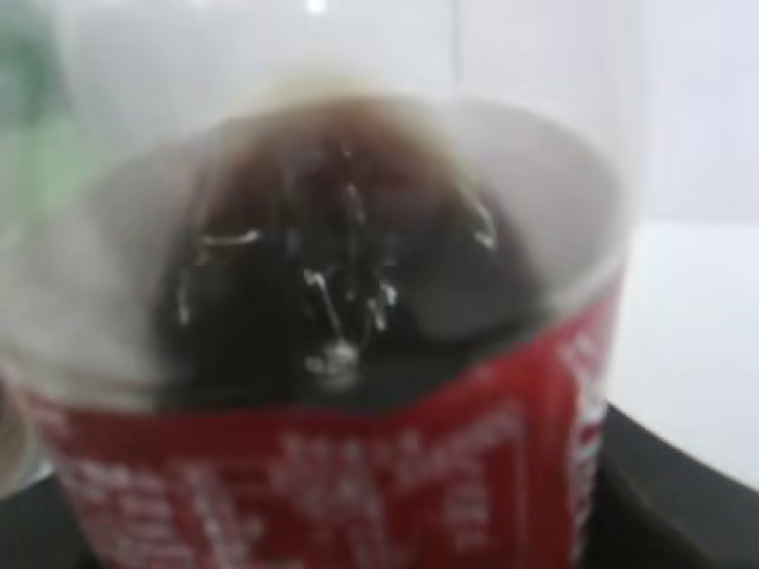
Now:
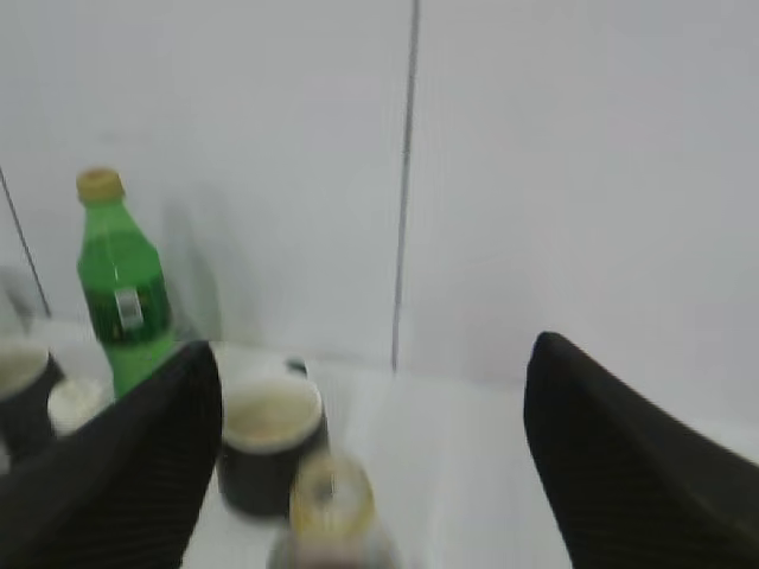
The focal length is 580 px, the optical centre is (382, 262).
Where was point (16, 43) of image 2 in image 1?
out of view
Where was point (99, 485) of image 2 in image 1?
on the gripper
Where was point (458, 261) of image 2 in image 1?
out of view
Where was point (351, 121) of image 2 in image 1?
out of view
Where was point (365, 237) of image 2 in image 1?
out of view
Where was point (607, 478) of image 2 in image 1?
on the gripper
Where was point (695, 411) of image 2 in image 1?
out of view
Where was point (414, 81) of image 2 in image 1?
out of view
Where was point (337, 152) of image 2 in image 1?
out of view
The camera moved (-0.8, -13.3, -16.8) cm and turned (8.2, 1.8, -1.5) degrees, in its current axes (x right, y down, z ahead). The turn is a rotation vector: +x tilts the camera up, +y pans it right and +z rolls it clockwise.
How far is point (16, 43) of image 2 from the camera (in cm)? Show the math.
Same point in image 1: out of view, so can't triangulate
Estimated depth ~ 49.8 cm
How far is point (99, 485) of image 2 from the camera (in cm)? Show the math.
Same point in image 1: it moves with the camera, so can't triangulate
Estimated depth ~ 7.2 cm
